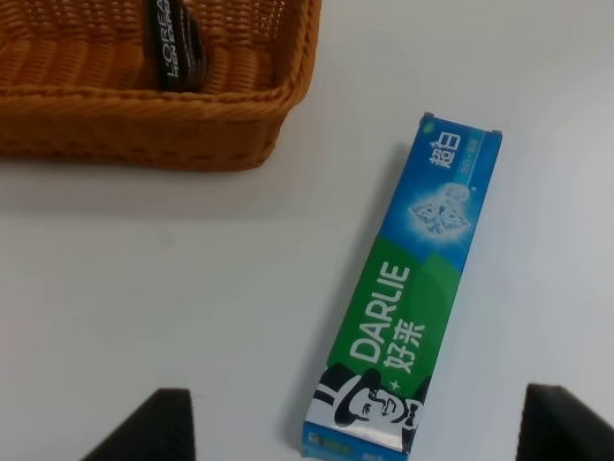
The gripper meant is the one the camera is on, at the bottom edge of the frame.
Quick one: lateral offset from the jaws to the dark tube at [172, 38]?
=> Left by 9.7 cm
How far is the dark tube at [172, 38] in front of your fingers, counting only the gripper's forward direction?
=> 35.8 cm
